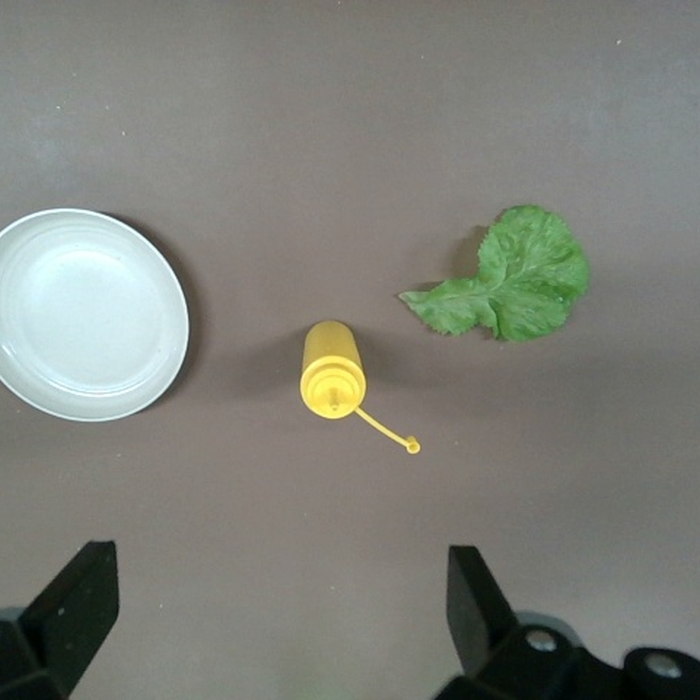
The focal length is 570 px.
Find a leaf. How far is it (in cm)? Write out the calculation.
Location: (533, 276)
Edge pixels: (451, 333), (572, 237)
Span in pixels = √((572 - 451)² + (333 - 237)²) = 154 px
Physical span ≈ 14.0 cm
Depth = focal length × physical span / span in pixels = 570 × 14.0 / 154 = 51.8 cm
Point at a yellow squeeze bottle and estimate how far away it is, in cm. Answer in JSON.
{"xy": [331, 371], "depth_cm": 40.0}
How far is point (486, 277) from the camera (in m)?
0.503
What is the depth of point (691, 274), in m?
0.526
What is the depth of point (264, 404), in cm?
56.1
